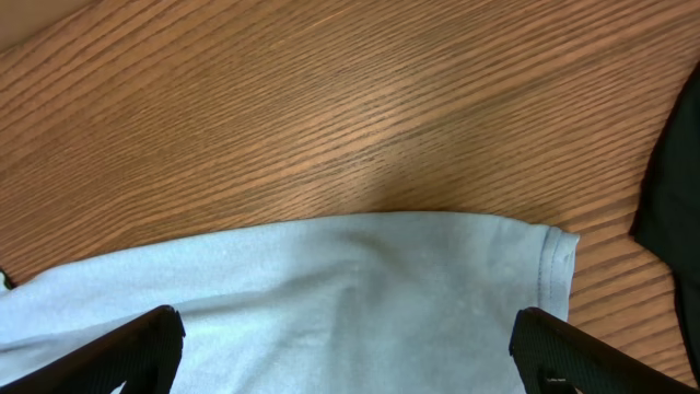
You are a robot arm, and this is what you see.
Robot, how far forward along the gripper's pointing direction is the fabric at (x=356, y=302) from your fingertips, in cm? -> 10.5
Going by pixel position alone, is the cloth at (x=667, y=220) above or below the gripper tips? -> Above.
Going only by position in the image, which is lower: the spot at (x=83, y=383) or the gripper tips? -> The spot at (x=83, y=383).
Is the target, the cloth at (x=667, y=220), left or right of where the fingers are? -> right
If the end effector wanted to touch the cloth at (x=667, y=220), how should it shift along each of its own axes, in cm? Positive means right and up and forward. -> (17.5, -2.1, 9.9)
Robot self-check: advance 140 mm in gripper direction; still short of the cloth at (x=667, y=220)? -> No.
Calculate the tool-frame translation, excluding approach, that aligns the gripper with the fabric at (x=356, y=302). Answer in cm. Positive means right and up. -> (0.5, -8.4)
